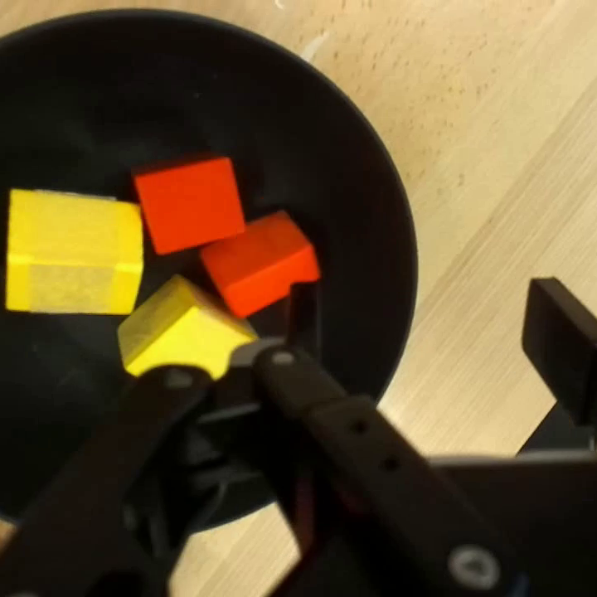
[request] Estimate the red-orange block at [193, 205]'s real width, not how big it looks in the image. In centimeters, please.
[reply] around 3.5 centimeters
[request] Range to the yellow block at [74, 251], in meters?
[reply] around 0.201 meters
